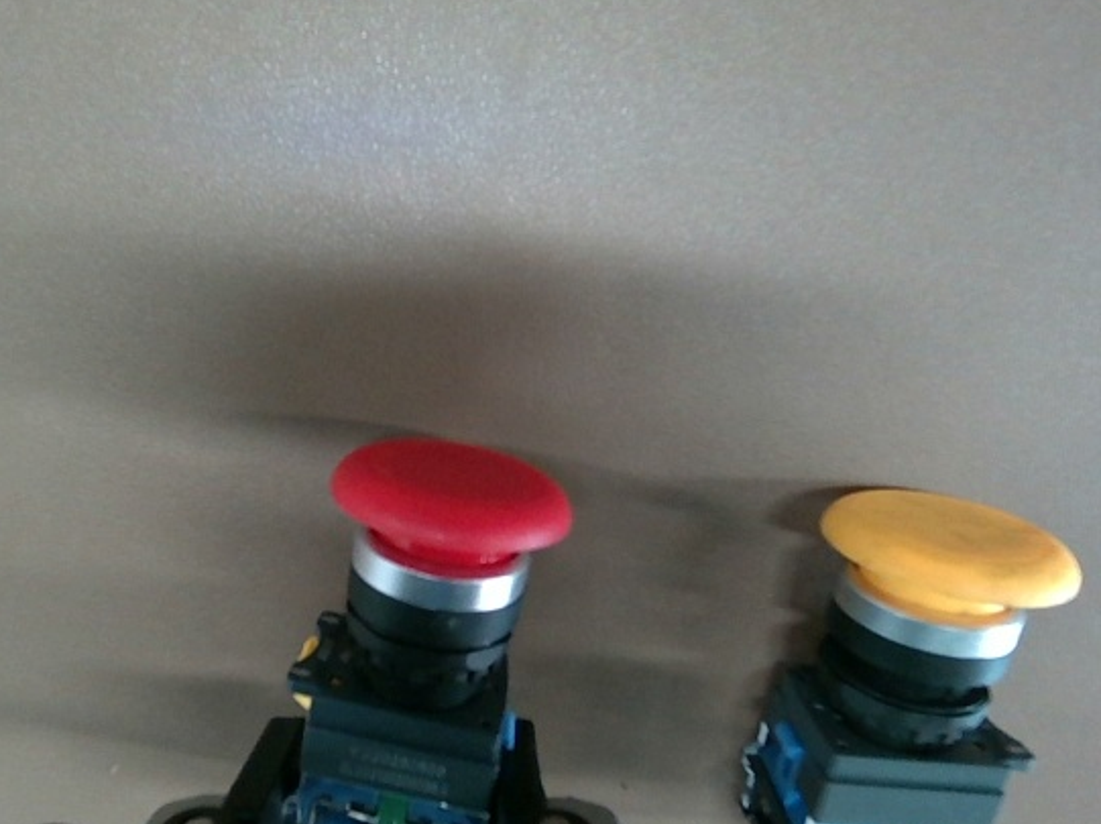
Q1. Give an estimate of the overall length of the red-capped button. No need to be exact. Write numbers in words.
A1. four centimetres

Q2. Could you work out the distance between the orange cap located at (x=945, y=550) and the red-capped button located at (x=446, y=495)? No need to be exact. Write numbers in words.
A2. eight centimetres

